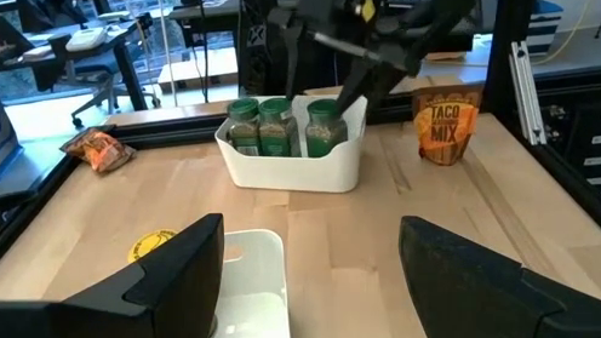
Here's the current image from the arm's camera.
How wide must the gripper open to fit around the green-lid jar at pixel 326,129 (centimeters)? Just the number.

5.2

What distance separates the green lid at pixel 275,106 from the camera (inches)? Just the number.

20.3

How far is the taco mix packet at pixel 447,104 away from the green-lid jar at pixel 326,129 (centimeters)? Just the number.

15.6

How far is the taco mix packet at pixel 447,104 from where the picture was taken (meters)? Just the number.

0.491

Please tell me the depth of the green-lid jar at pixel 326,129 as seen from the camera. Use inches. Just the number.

19.3

